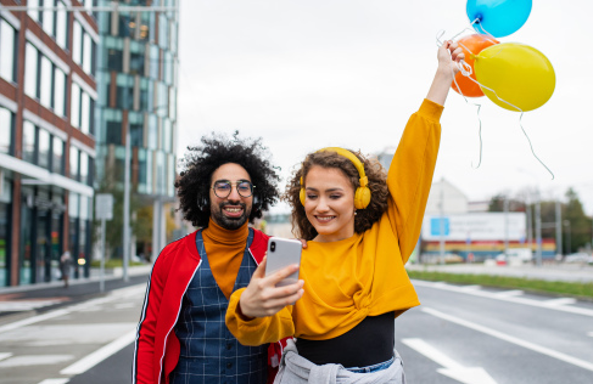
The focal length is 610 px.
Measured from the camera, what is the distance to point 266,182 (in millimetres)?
3249

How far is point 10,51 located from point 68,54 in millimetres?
7314

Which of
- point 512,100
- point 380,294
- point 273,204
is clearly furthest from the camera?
point 273,204

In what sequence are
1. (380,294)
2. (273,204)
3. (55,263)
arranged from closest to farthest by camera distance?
(380,294)
(273,204)
(55,263)

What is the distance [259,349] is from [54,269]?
31.1 m

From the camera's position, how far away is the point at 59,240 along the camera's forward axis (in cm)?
3170

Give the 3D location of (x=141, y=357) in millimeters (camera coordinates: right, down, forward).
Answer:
(-644, 694, 2574)

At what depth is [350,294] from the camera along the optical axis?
2.11 metres

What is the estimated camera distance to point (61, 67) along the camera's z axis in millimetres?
30587

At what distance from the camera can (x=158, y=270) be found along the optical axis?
2752 mm

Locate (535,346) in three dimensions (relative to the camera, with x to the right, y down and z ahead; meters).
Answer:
(3.80, 2.47, 9.56)

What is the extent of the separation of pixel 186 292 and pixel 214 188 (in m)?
0.51

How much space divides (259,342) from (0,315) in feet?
44.3

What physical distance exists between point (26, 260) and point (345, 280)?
27825 millimetres

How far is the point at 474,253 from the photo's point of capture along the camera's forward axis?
74.3m

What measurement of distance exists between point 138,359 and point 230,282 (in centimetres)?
49

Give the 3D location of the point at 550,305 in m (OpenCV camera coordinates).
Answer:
(6.82, 3.05, 16.07)

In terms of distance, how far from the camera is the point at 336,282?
2089 mm

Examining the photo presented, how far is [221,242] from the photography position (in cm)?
278

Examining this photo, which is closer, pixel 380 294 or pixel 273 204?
pixel 380 294

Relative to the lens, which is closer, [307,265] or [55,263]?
[307,265]

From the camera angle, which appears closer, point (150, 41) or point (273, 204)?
point (273, 204)

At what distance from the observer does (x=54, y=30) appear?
96.4 feet
